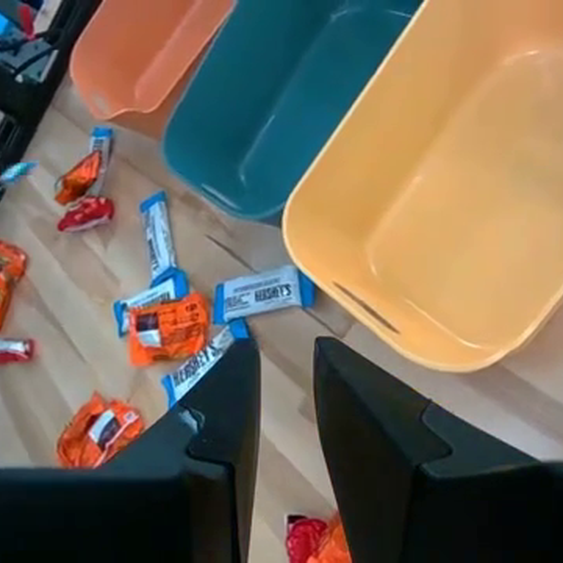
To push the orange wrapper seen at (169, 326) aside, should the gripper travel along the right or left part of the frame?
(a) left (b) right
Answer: (a)
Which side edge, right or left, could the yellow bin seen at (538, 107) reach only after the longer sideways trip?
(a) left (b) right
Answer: (a)
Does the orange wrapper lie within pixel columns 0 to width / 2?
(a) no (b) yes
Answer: (b)
